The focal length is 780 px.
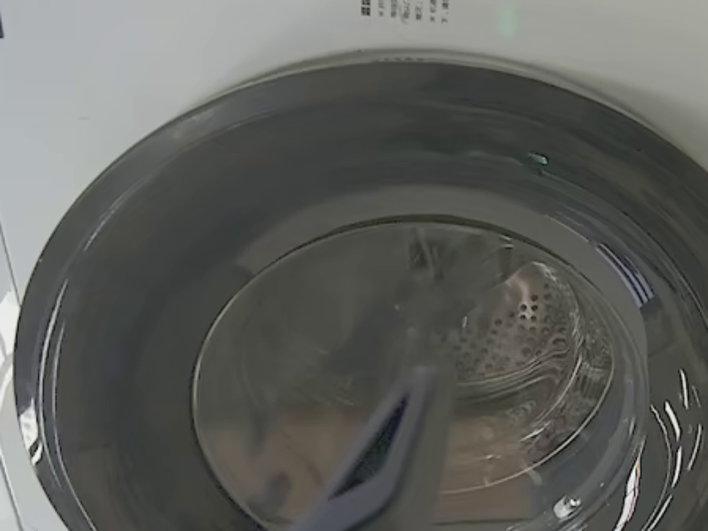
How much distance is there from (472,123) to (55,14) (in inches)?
8.26

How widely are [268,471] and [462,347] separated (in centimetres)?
15.6

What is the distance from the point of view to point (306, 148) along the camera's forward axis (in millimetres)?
400

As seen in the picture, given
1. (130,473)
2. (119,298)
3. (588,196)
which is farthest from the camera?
(130,473)

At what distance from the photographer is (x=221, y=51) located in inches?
16.82

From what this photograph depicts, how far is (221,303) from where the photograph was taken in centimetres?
48.3

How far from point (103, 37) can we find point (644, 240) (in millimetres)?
292

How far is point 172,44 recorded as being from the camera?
1.407 feet

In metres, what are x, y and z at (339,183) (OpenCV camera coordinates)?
(-0.006, -0.042, 0.416)

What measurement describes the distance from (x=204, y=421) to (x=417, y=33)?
0.280 metres

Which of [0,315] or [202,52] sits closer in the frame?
[202,52]

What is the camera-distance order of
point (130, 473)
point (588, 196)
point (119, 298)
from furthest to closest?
point (130, 473)
point (119, 298)
point (588, 196)

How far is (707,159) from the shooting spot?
0.414m

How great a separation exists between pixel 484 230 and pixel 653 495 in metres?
0.216

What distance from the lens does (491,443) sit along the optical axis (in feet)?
1.837

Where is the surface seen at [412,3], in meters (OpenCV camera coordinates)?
(0.029, -0.133, 0.403)

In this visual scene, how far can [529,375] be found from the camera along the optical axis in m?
0.534

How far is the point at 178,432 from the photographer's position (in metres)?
0.536

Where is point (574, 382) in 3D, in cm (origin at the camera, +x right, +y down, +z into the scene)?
(15.0, 8.2, 52.6)

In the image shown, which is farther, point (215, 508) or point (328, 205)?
point (215, 508)

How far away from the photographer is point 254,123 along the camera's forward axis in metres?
0.393

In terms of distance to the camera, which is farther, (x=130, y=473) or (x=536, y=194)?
(x=130, y=473)

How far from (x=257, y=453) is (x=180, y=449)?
0.048 metres
